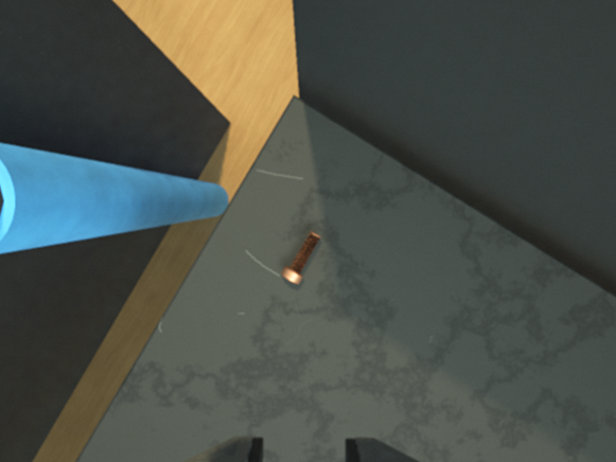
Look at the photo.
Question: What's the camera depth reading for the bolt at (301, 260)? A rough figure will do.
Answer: about 0.33 m

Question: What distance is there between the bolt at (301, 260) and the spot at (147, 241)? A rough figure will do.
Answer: about 0.85 m

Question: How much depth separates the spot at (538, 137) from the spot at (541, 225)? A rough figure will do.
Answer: about 0.15 m

